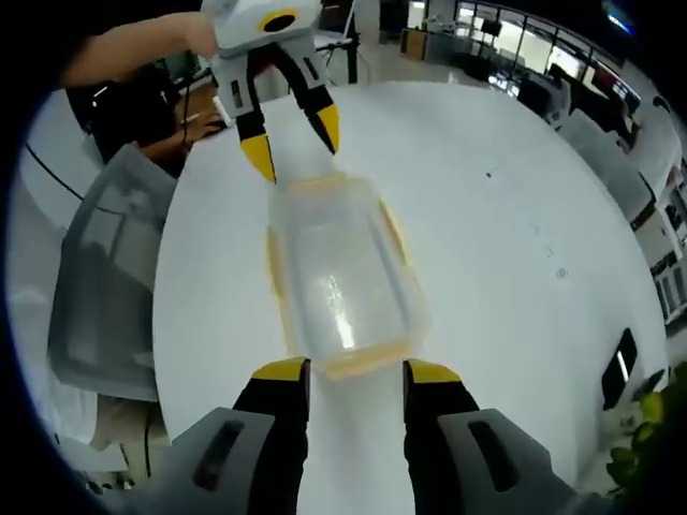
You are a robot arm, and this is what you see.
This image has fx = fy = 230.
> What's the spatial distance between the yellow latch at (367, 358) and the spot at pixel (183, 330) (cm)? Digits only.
23.4
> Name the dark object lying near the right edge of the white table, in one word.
Phone
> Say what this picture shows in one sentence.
Two grippers are over a white table holding a clear plastic container with yellow edges, in an office-like room.
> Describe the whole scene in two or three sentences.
A clear container with yellowish edges sits on a white table, with one yellow-tipped gripper in the foreground and another reaching in from the top left. A grey plastic bin is at the left, and a dark phone lies near the table's right edge. People, chairs and bright windows can be seen in the room beyond.
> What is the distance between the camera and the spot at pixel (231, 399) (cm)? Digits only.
18.8
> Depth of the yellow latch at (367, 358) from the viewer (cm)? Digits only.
21.0
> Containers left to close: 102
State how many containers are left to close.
102 containers
